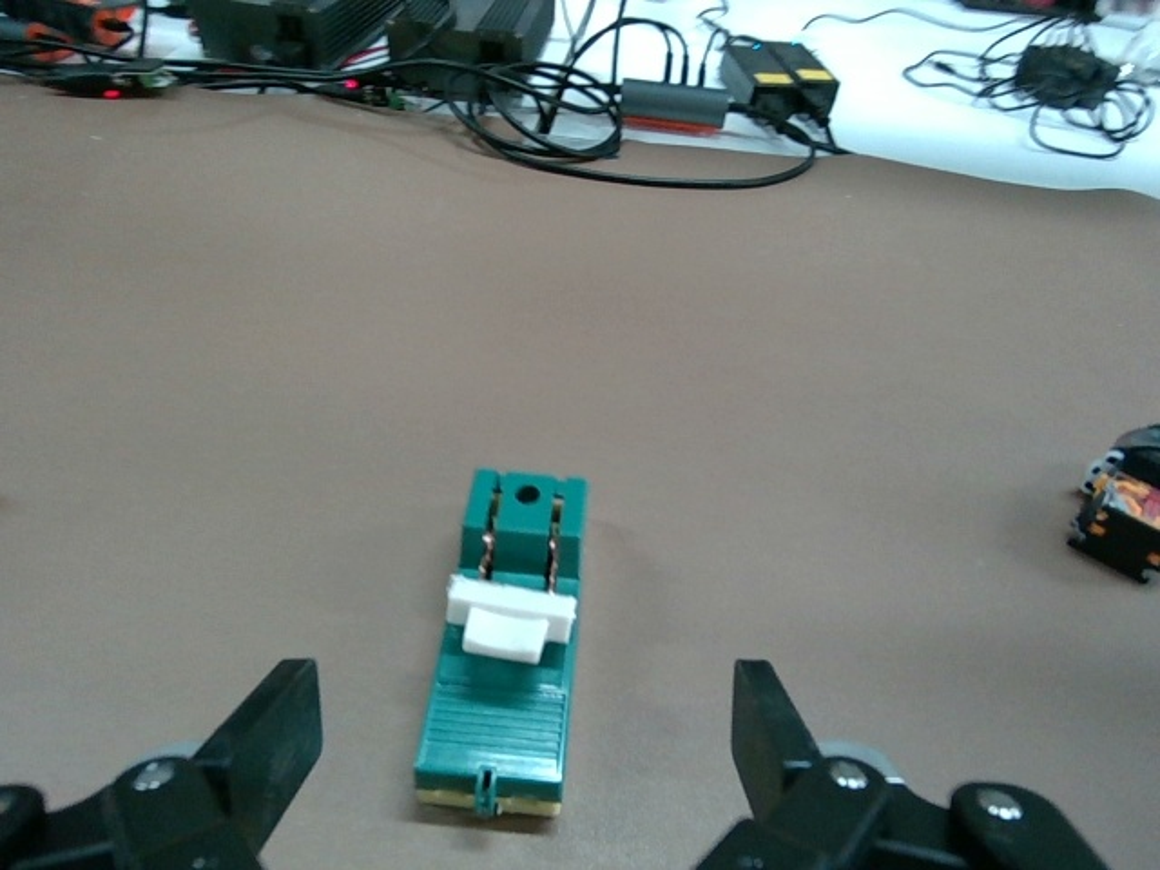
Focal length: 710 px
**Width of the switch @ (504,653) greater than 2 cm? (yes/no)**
Yes.

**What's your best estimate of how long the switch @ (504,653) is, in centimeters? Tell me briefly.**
Tip to tip, the switch @ (504,653) measures about 11.0 cm.

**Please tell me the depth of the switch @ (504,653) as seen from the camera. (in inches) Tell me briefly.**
The switch @ (504,653) sits 7.9 in from the camera.

